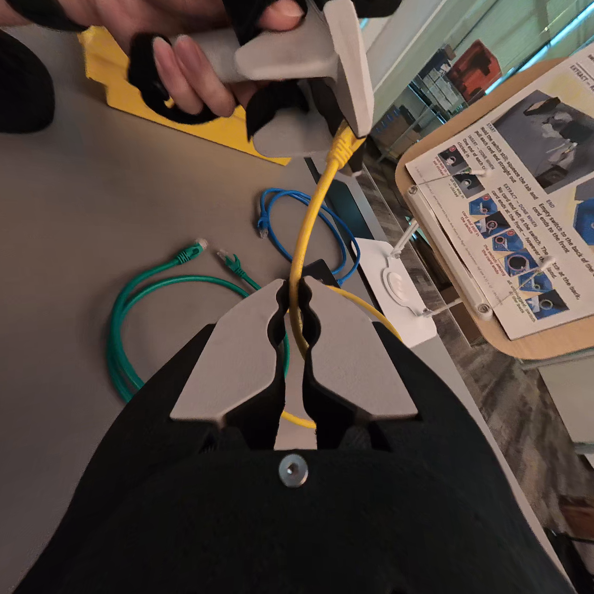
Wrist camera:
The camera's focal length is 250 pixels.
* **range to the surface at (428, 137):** 377 millimetres
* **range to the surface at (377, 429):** 62 millimetres
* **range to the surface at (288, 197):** 422 millimetres
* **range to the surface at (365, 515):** 44 millimetres
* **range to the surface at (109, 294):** 206 millimetres
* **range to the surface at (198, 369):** 77 millimetres
